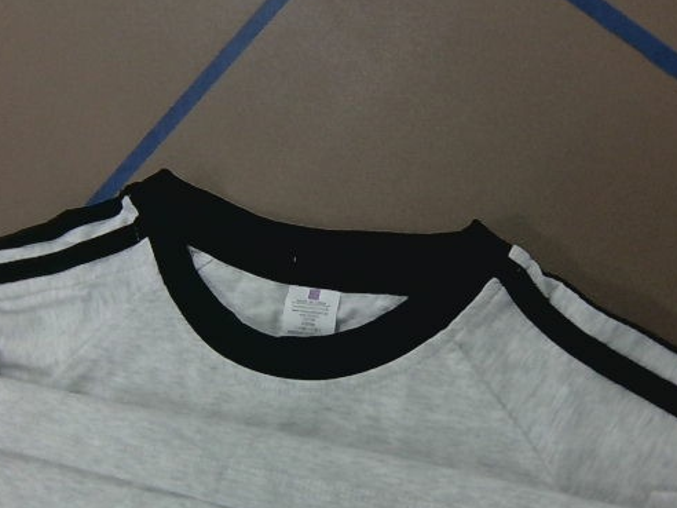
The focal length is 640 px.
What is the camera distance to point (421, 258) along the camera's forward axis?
11.45 inches

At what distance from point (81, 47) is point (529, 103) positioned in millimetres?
248

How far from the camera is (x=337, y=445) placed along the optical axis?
28.2 centimetres

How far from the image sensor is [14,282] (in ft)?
1.122

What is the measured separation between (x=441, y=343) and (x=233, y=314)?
0.338ft

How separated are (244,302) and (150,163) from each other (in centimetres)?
9.3

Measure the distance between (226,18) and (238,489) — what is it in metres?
0.238

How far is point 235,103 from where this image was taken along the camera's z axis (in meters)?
0.333

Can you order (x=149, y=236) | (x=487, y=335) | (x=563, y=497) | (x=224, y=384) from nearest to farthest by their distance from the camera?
(x=563, y=497) < (x=487, y=335) < (x=224, y=384) < (x=149, y=236)

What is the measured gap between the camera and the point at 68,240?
0.338 meters

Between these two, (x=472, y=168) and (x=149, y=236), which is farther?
(x=149, y=236)

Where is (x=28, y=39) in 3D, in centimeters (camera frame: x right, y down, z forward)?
(-17.8, -12.3, 37.6)

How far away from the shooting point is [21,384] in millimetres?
329

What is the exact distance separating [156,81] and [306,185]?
106 mm

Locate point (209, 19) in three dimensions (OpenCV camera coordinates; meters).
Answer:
(-0.068, -0.125, 0.346)

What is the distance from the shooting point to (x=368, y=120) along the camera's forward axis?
1.023 feet

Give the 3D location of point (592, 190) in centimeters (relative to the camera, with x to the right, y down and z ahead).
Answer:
(11.2, -2.8, 27.7)

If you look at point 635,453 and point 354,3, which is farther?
point 354,3

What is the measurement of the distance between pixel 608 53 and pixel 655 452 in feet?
0.573

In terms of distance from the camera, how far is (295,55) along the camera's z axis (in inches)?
12.94

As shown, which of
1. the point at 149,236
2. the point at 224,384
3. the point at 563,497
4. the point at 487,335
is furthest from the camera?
the point at 149,236

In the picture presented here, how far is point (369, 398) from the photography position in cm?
28.6

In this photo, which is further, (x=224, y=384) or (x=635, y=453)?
(x=224, y=384)
